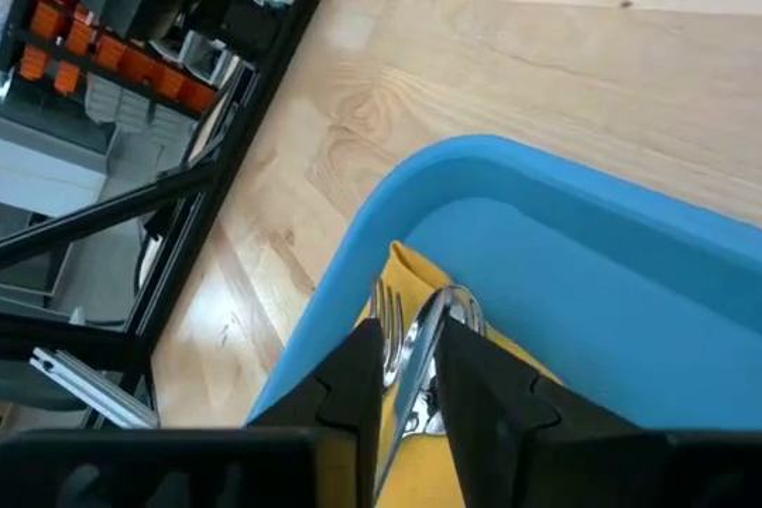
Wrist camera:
<question>How much further along its pointing direction must the tool tip go to reach the level of the fork @ (392, 315) (inches)?</question>
<answer>2.9 inches</answer>
